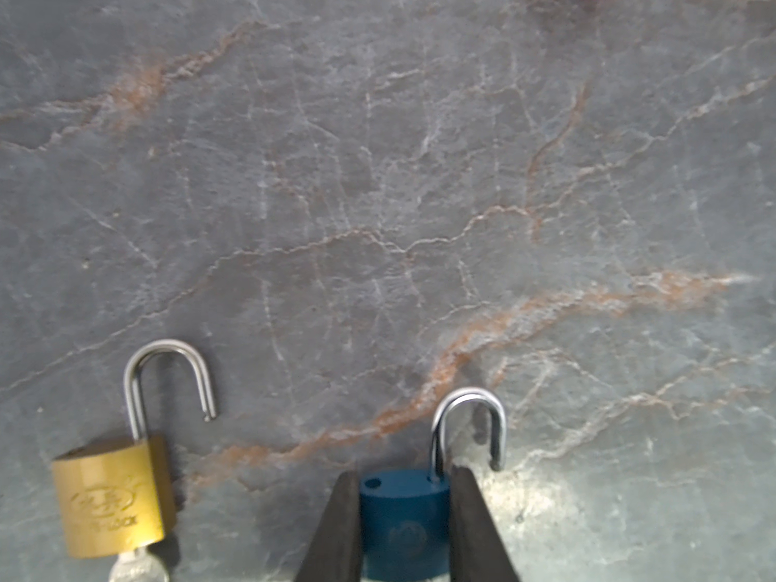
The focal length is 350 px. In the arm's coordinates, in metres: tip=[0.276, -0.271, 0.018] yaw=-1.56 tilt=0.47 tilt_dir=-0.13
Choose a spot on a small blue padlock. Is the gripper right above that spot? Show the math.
Small blue padlock: at (402, 496)
Going straight down, the gripper lands at: (393, 496)
Offset right in the image ≈ 0.001 m
Offset up in the image ≈ 0.004 m
Image right, in the arm's axes = (cos(yaw), sin(yaw)) = (cos(-1.56), sin(-1.56)) = (0.011, -1.000)
Image up, in the arm's axes = (-sin(yaw), cos(yaw)) = (1.000, 0.011)
Move = offset right · image right + offset up · image up = 0.001 · (0.011, -1.000) + 0.004 · (1.000, 0.011) = (0.004, -0.001) m
Target = tip + move = (0.276, -0.271) + (0.004, -0.001) = (0.280, -0.272) m
Distance to move = √(0.004² + (-0.001)²) = 0.004 m
Lined up (within 0.02 m)? 0.004 < 0.02, so yes
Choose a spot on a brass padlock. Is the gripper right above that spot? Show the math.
Brass padlock: at (109, 476)
Going straight down, the gripper lands at: (393, 496)
Offset right in the image ≈ -0.073 m
Offset up in the image ≈ 0.009 m
Image right, in the arm's axes = (cos(yaw), sin(yaw)) = (cos(-1.56), sin(-1.56)) = (0.011, -1.000)
Image up, in the arm's axes = (-sin(yaw), cos(yaw)) = (1.000, 0.011)
Move = offset right · image right + offset up · image up = -0.073 · (0.011, -1.000) + 0.009 · (1.000, 0.011) = (0.008, 0.073) m
Target = tip + move = (0.276, -0.271) + (0.008, 0.073) = (0.284, -0.198) m
Distance to move = √(0.008² + 0.073²) = 0.073 m
Lined up (within 0.02 m)? 0.073 ≥ 0.02, so no
